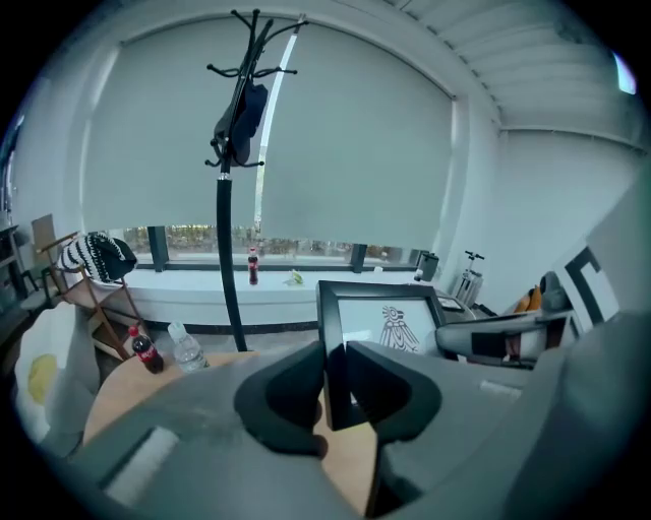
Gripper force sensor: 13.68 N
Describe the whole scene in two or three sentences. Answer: A gripper is at a black picture frame holding a line drawing, above a light wooden table with a couple of bottles on it. Behind it, a coat rack with caps hanging on it stands before large windows with their blinds mostly lowered. There is a folding chair to the left and a white wall to the right.
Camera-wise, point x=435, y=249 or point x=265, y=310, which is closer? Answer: Closer: point x=265, y=310
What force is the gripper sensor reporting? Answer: 13.68 N
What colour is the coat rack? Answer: The coat rack is black.
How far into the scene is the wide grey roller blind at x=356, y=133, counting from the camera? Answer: 870 mm, roughly.
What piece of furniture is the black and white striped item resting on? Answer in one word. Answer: Chair
